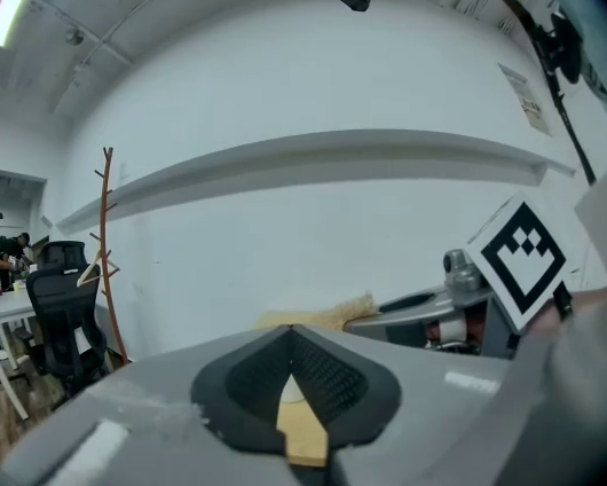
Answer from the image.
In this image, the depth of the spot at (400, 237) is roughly 28 inches.
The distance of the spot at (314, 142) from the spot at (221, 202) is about 20 inches.
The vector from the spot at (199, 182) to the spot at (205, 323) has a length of 30 inches.
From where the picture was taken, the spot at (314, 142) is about 25 inches away.
